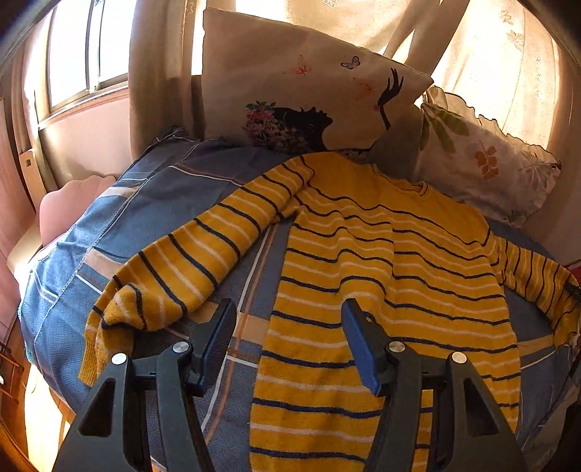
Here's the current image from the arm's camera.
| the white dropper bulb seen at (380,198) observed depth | can't see any white dropper bulb |
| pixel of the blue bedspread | (153,203) |
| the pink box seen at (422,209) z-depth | pink box not found |
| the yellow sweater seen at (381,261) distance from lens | 0.237m |
